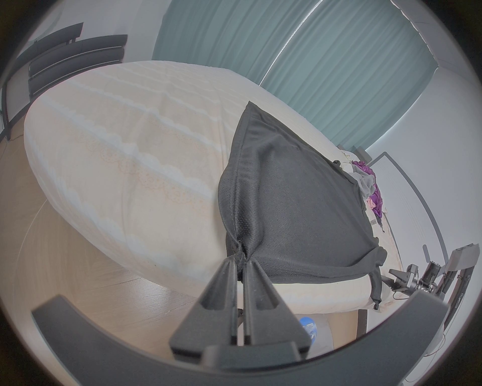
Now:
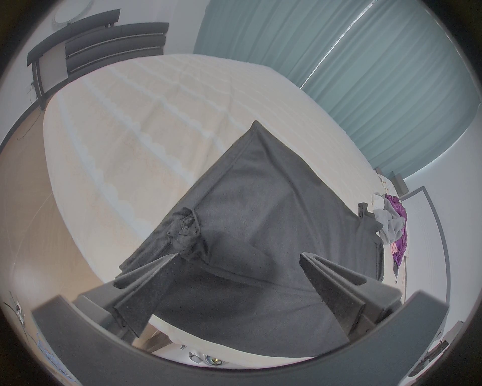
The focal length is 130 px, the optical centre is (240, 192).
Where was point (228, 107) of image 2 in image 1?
[219, 100]
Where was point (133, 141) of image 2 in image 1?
[157, 122]
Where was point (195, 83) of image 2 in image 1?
[184, 83]
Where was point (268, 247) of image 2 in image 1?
[290, 190]
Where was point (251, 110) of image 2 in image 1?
[236, 103]
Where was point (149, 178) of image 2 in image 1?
[185, 147]
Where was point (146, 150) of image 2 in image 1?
[173, 128]
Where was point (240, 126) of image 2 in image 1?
[234, 114]
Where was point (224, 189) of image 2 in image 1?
[246, 153]
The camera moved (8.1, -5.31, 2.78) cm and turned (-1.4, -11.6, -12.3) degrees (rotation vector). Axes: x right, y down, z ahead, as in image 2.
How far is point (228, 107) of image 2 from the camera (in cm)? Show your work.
Match in image 1: (219, 100)
Lens distortion: too large to triangulate
Depth ≈ 24.7 cm
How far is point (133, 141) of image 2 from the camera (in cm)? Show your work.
Match in image 1: (157, 122)
Lens distortion: too large to triangulate
Depth ≈ 13.6 cm
